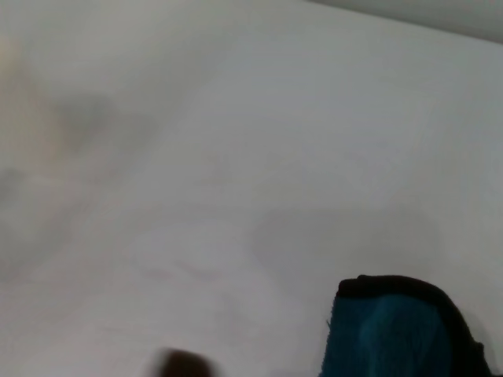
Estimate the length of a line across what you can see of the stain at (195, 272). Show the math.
True size ≈ 3.7 cm
Edge pixels: (174, 265), (217, 279)
Size in pixels = √((217 - 174)² + (279 - 265)²) = 45 px
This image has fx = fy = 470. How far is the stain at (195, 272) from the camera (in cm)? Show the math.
Depth = focal length × true size / size in pixels = 470 × 3.7 / 45 = 38.6 cm
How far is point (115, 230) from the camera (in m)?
0.390
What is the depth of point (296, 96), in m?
0.446
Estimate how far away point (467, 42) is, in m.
0.457
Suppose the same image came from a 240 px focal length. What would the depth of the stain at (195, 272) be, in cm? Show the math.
Depth = focal length × true size / size in pixels = 240 × 3.7 / 45 = 19.7 cm
